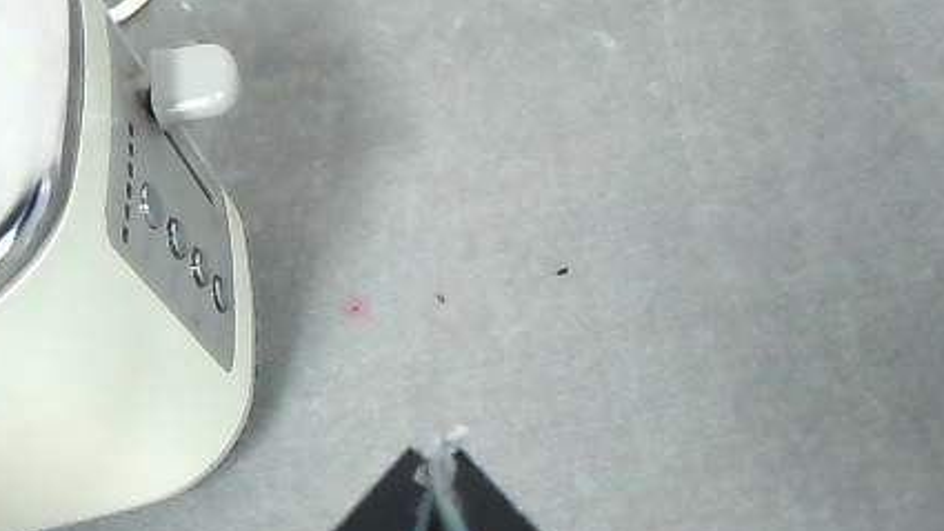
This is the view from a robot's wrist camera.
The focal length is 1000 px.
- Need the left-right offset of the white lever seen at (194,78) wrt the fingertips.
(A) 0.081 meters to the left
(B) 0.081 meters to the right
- A
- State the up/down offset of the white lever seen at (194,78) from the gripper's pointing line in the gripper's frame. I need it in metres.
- 0.015 meters up
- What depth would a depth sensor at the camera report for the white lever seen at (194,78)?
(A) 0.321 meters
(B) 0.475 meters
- A
